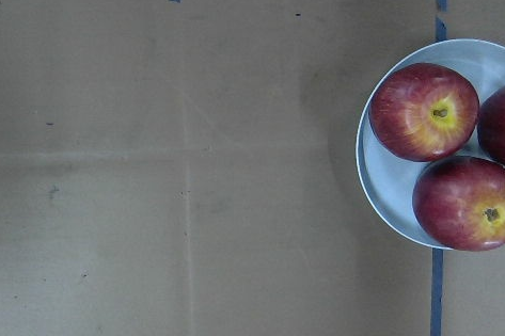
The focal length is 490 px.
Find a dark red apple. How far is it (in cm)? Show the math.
Position in the image: (501, 113)
Edges: (500, 89), (500, 162)
Size in pixels = 162 − 89 = 73 px
True size ≈ 6.1 cm
Distance from the camera = focal length × true size ÷ size in pixels = 490 × 6.1 ÷ 73 = 40.9 cm
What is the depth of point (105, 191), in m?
0.444
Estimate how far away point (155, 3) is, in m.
0.429
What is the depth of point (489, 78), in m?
0.436
